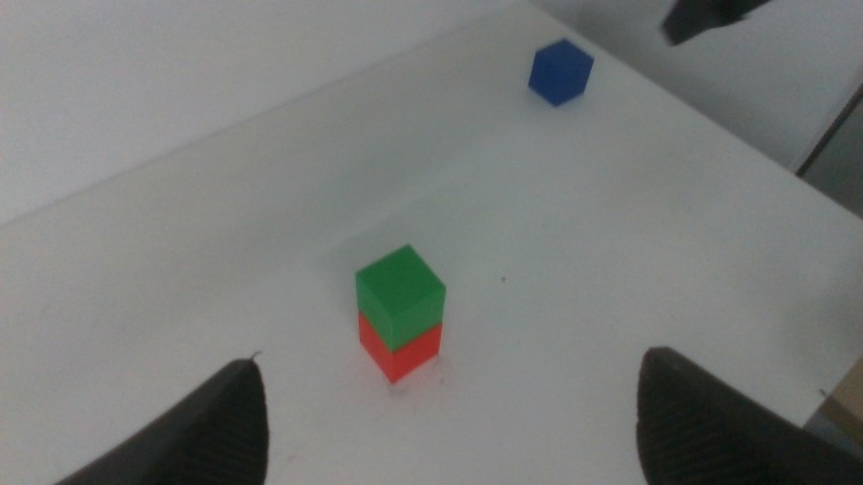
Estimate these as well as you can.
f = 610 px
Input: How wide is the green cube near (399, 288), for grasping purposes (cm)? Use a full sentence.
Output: The green cube near (399, 288) is approximately 6.3 centimeters in width.
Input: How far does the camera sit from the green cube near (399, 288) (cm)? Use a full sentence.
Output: Seen from the camera, the green cube near (399, 288) lies at a depth of 45.2 centimeters.
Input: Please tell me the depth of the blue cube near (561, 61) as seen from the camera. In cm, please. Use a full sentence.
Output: The range from the camera to the blue cube near (561, 61) is 72.1 centimeters.
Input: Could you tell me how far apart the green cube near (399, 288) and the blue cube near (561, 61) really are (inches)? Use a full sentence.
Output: A straight line from the green cube near (399, 288) to the blue cube near (561, 61) would be 16.0 inches long.
